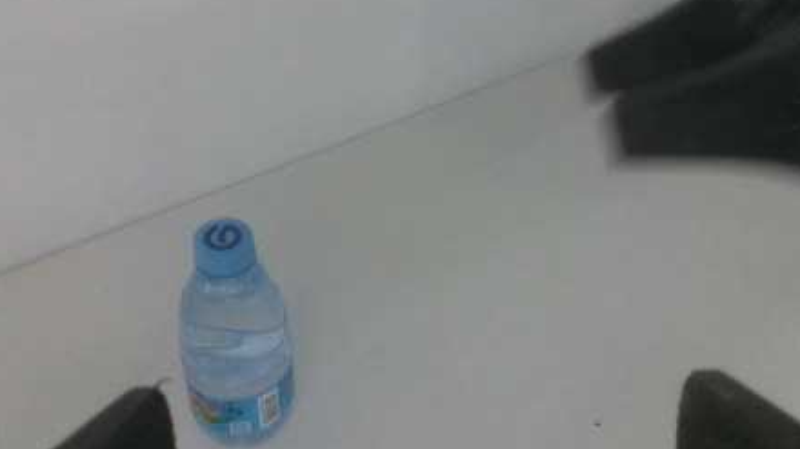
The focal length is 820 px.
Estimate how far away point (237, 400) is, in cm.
49.0
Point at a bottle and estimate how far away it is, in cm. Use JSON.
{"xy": [237, 328], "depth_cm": 45.7}
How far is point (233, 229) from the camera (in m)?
0.437
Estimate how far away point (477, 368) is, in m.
0.590
